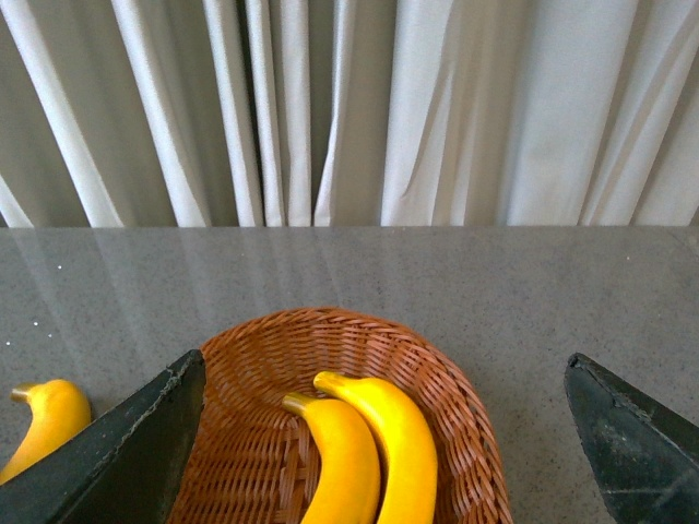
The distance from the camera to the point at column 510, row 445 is 0.336 metres.
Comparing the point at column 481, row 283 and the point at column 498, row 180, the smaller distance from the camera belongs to the point at column 481, row 283.
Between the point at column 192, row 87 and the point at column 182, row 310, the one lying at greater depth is the point at column 192, row 87.
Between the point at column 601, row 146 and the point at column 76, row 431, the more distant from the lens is the point at column 601, row 146.
